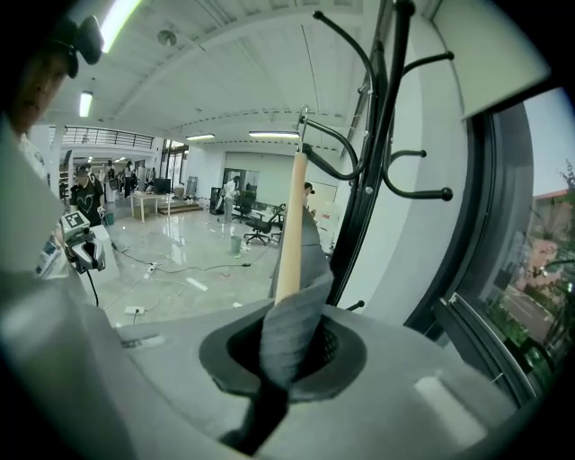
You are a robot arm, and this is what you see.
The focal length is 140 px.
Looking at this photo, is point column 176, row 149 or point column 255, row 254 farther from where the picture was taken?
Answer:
Point column 176, row 149, by depth.
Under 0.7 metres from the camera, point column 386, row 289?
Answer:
Yes.
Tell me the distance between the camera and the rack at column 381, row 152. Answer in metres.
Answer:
I'd estimate 0.17 metres.
